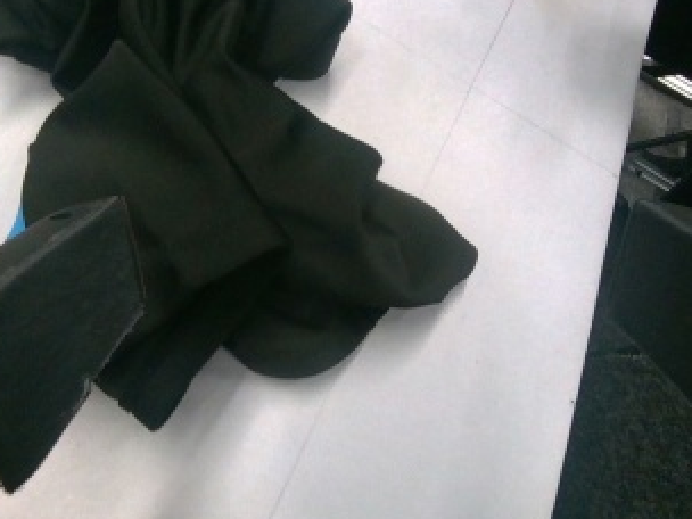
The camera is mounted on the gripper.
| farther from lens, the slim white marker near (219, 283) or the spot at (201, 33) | not in view |
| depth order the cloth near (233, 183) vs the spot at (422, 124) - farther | the spot at (422, 124) |
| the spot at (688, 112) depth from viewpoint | 1.486 m |
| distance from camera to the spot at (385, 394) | 0.209 m |
